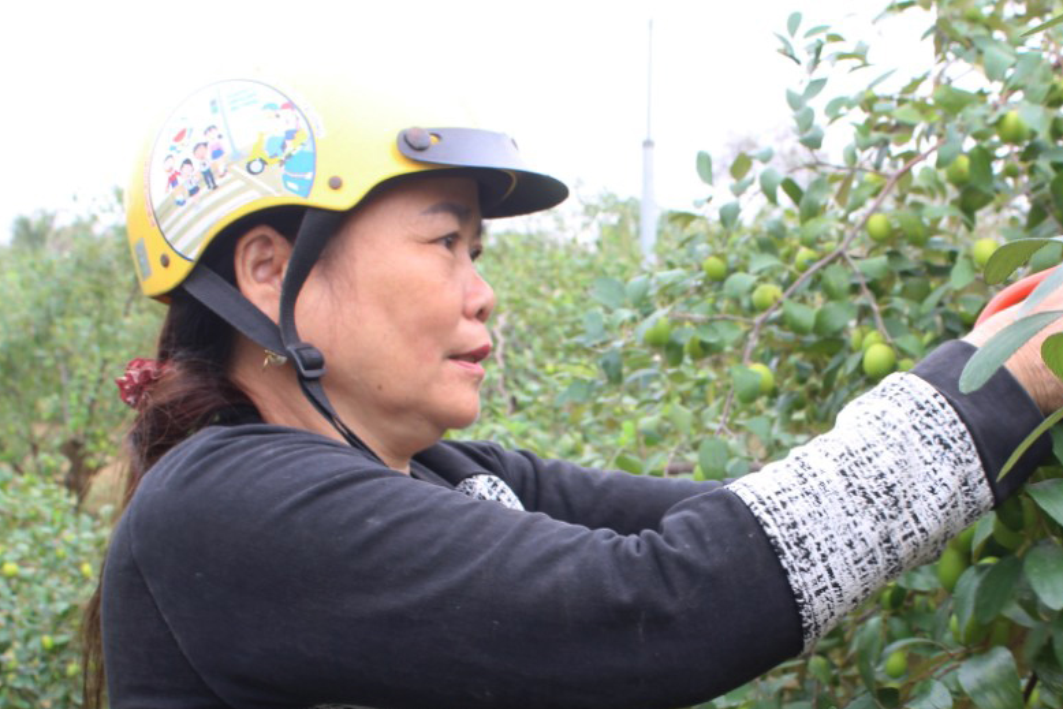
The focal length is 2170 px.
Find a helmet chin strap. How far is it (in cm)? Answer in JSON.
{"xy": [287, 325], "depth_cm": 149.8}
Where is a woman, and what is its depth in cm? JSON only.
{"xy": [444, 633], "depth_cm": 131.2}
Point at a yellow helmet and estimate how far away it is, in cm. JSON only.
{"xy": [297, 164], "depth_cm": 149.6}
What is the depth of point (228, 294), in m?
1.533
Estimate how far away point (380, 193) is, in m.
1.513
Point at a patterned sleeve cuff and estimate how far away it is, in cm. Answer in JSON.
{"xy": [869, 495], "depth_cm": 134.9}
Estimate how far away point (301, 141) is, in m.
1.501
